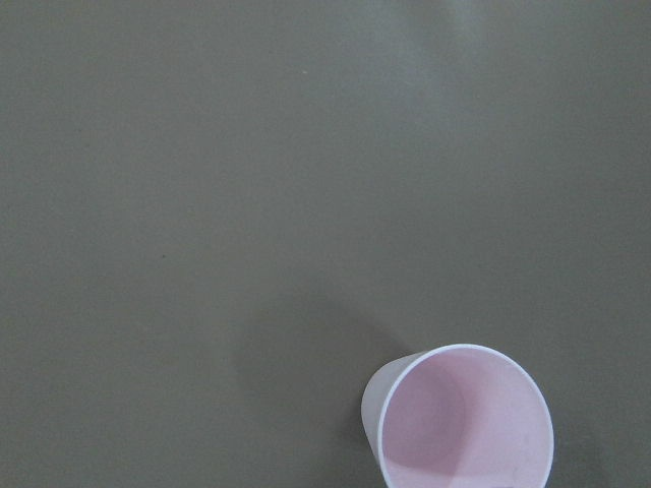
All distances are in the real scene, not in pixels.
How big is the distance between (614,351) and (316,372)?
0.637ft

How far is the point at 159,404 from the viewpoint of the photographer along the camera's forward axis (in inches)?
10.39

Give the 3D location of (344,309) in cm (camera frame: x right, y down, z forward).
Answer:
(1.1, 3.8, 28.7)

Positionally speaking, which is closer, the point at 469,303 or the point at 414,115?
the point at 469,303

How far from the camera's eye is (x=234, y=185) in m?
0.293

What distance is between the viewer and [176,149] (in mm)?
293

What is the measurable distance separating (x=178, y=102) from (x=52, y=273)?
5.03 inches

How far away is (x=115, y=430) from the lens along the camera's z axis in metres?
0.259

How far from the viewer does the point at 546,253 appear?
31.2 centimetres

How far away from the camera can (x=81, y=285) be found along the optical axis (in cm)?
27.1

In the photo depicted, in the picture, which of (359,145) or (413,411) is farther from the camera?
(359,145)

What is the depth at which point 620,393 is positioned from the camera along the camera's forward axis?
300 millimetres

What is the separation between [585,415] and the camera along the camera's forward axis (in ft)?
0.966

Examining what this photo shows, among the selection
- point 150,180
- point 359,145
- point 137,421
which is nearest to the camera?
point 137,421

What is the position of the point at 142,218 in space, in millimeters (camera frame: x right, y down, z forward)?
(-109, -17, 283)

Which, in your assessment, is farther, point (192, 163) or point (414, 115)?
point (414, 115)

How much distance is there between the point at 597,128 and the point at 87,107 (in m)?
0.342

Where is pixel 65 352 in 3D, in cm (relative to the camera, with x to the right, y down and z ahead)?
(-14.5, 5.9, 26.3)

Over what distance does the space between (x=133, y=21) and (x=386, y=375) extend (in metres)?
0.271

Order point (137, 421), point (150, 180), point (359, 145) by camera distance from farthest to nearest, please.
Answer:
1. point (359, 145)
2. point (150, 180)
3. point (137, 421)

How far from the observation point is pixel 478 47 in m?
0.336

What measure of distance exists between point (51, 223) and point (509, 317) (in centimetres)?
28.3

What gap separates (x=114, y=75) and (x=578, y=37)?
32.7 centimetres
